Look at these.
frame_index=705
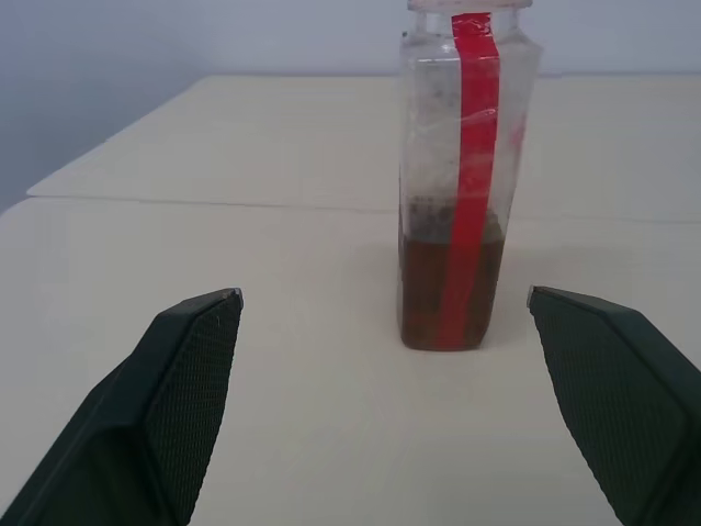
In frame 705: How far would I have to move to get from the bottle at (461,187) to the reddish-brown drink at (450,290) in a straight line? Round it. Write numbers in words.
five centimetres
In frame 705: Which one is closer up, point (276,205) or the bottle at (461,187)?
the bottle at (461,187)
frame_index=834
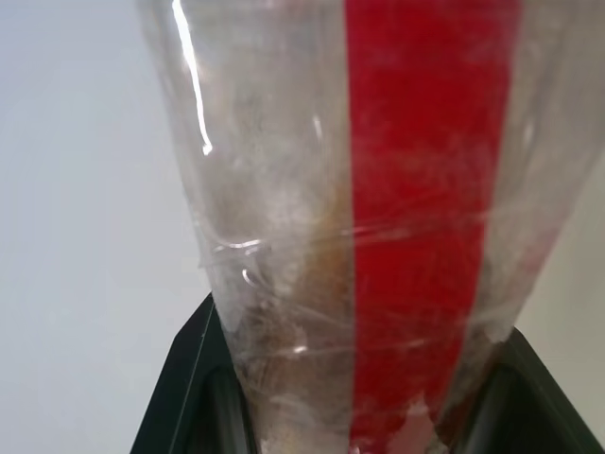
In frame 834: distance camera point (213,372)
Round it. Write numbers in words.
six centimetres
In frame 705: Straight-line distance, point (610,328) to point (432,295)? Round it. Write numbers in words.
twelve centimetres
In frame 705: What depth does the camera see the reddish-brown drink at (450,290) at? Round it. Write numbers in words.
nineteen centimetres
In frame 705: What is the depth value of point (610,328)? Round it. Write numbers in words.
seven centimetres
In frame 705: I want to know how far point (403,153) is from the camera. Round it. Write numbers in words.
sixteen centimetres
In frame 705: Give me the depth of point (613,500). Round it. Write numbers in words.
seven centimetres
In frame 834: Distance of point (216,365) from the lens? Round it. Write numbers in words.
six centimetres
